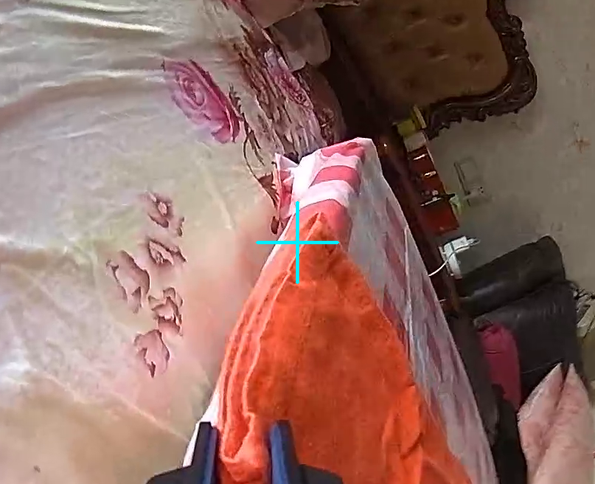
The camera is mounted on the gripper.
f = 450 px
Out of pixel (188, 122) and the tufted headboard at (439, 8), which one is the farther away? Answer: the tufted headboard at (439, 8)
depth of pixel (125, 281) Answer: 0.278 meters
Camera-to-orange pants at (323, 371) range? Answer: 0.188 meters
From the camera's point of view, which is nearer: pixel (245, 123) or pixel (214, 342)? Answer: pixel (214, 342)
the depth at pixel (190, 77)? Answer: 0.483 meters
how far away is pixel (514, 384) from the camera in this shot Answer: 1.225 meters
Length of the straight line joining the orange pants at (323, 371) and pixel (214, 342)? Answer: 0.169 meters
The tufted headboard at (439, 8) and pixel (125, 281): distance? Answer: 1.360 meters
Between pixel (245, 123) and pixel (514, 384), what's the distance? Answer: 1.126 meters
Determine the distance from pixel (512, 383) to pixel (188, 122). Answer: 1.214 meters
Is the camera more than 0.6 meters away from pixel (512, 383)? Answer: yes
